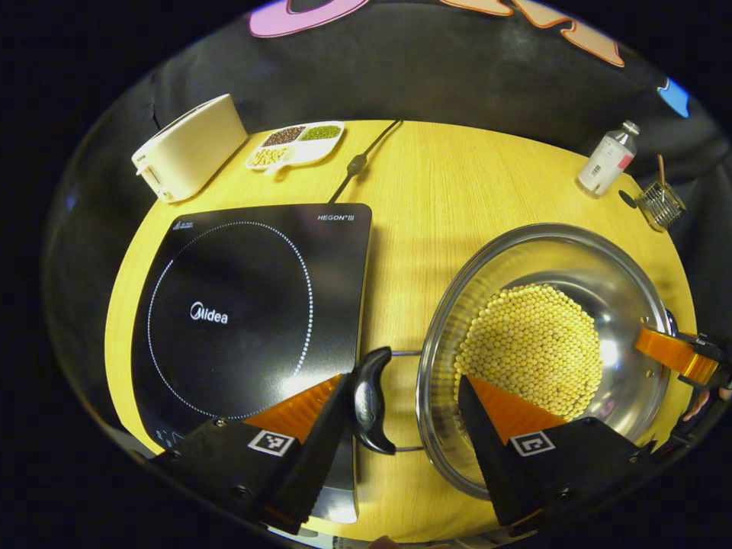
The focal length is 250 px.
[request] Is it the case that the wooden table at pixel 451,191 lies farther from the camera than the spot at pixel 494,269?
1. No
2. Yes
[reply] 2
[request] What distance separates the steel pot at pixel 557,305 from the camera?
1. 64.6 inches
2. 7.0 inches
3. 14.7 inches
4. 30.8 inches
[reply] 2
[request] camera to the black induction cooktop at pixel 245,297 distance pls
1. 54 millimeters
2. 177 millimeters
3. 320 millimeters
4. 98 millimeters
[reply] 2
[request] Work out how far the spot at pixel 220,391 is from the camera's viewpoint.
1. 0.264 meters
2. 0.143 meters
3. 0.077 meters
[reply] 2
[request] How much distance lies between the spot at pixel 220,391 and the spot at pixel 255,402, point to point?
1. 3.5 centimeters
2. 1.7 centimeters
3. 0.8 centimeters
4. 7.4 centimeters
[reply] 1
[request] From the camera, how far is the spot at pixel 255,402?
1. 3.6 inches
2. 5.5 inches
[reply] 2
